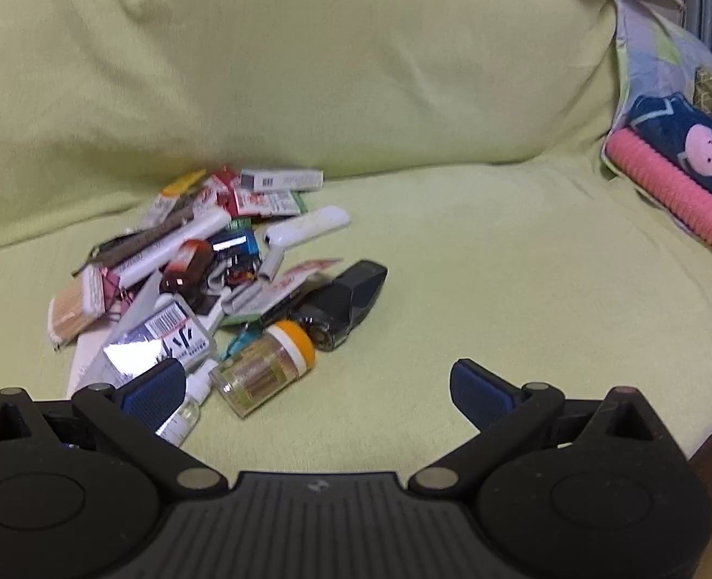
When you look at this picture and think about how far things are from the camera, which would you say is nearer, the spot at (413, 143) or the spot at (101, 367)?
spot at (101, 367)

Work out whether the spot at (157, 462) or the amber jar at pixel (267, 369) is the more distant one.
amber jar at pixel (267, 369)

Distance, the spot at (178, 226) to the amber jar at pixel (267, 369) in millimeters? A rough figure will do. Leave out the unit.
243

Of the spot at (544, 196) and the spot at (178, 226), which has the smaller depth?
spot at (178, 226)

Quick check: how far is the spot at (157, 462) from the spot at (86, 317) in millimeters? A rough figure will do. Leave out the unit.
348

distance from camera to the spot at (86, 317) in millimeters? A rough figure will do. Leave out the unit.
328

